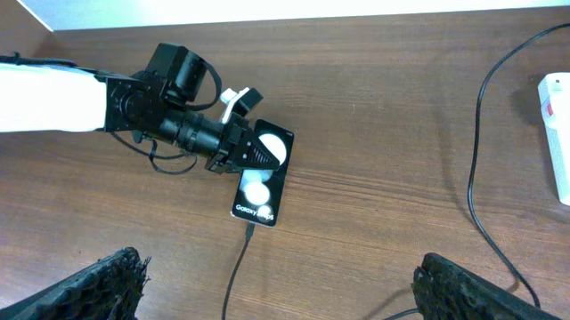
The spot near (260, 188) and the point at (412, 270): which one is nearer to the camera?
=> the point at (412, 270)
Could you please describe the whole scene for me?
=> A brown wooden-looking table is seen from above, with a black and white robotic arm reaching in from the left towards a black rectangular device that has a cable at its lower end. A black cable curves down the right side, near a white object at the right edge. Dark, blurry parts, probably the fingers of the camera's own gripper, show in the two lower corners.
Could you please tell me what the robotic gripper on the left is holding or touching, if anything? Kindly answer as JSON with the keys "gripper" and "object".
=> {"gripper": "left robotic gripper", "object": "black rectangular device with pale round spots"}
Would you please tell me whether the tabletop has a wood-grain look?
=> Yes, the tabletop has a brown wood-grain look.
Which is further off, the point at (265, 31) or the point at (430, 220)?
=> the point at (265, 31)
